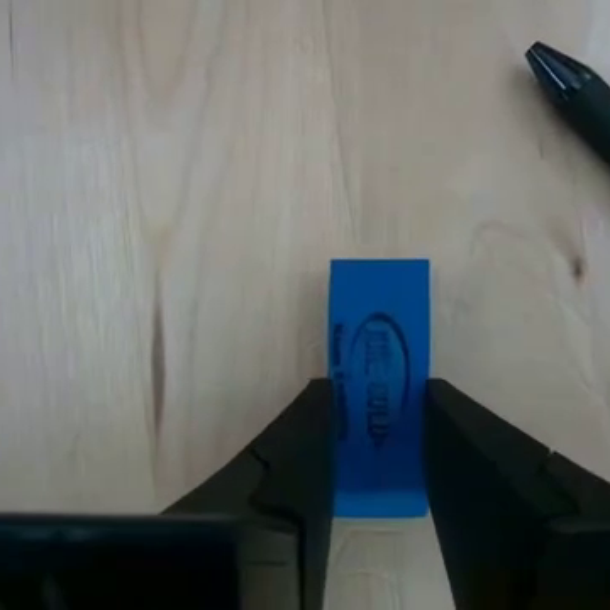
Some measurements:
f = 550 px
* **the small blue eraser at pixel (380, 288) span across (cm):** 1.6
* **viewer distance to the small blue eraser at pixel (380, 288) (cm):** 9.8
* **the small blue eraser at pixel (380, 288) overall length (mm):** 45
